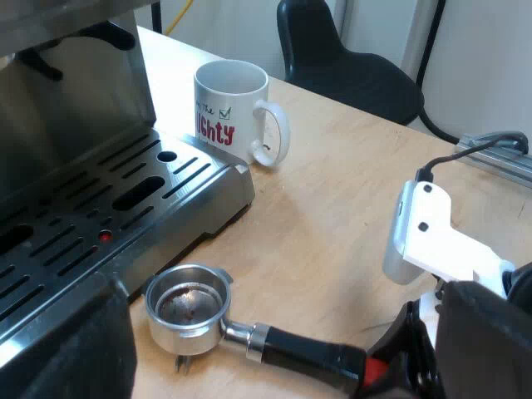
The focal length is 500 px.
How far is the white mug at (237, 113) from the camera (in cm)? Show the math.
Real size: about 10.0 cm
Edge pixels: (195, 113), (284, 113)
Apparent size = 284 - 195 = 89 px
Distance = focal length * real size / apparent size = 500 * 10.0 / 89 = 56.2 cm
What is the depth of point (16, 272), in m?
0.37
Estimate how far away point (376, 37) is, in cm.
135.4
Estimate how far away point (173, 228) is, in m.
0.42
